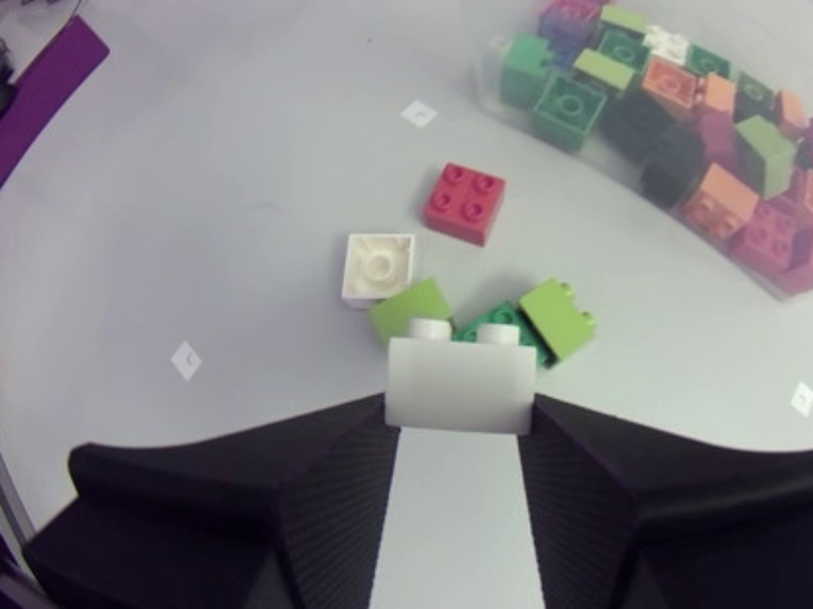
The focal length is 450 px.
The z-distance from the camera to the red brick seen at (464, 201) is 214 millimeters.
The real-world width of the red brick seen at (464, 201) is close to 33 millimeters.
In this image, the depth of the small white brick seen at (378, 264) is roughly 206 millimeters.
